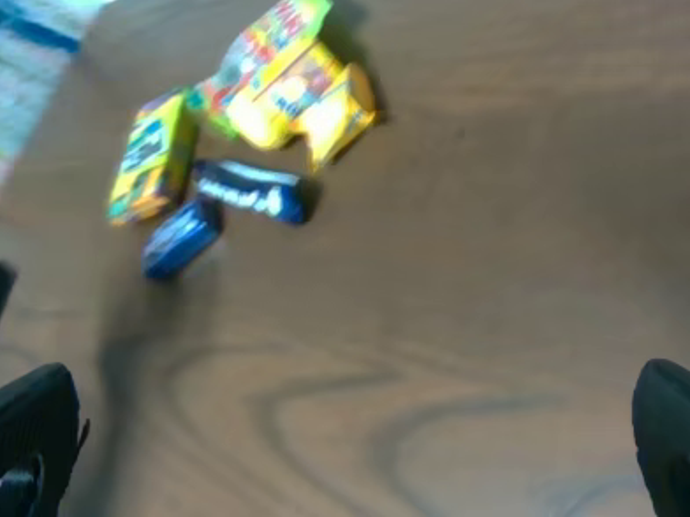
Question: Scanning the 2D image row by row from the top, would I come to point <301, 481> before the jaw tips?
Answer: no

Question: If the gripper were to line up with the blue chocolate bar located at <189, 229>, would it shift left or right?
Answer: left

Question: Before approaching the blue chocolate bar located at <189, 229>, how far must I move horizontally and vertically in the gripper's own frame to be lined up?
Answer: left by 13.5 cm, down by 15.2 cm

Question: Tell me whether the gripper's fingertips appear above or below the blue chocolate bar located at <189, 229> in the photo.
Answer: below

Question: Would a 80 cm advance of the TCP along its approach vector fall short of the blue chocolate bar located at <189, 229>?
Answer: no

